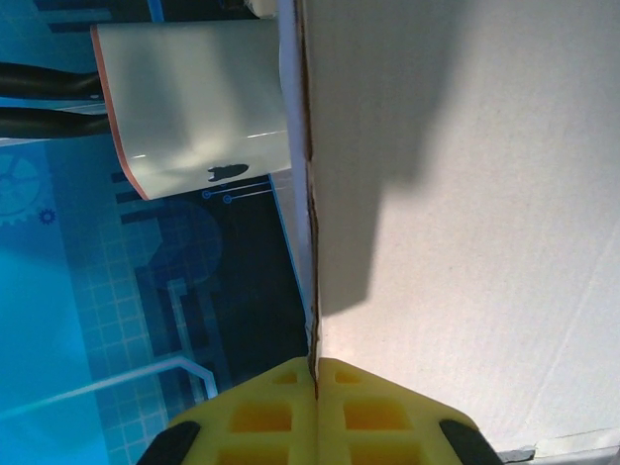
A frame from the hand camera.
> Find the distance between pixel column 210, row 57 and the camera. I need it in cm. Roughly is fine.
32 cm
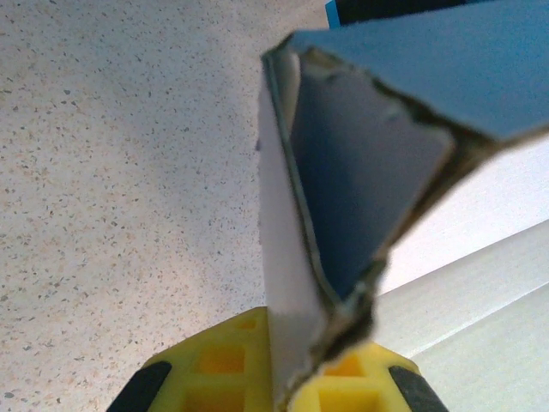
> Find the distance between pixel column 30, row 233 and the camera. I need it in cm. Roughly is fine.
22 cm
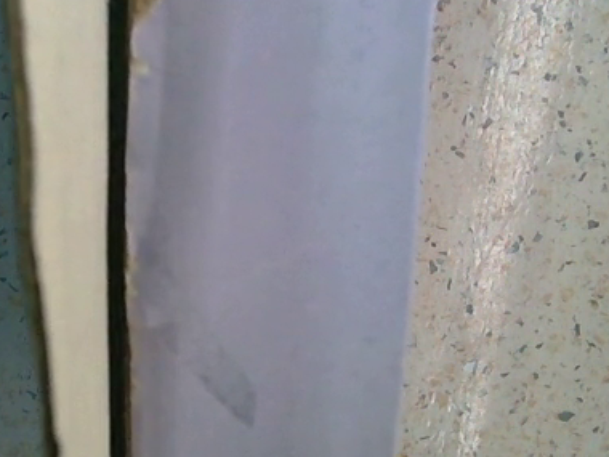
> Find the distance between pixel column 294, row 69 and the camera. I need it in cm. Roughly is fine.
5 cm
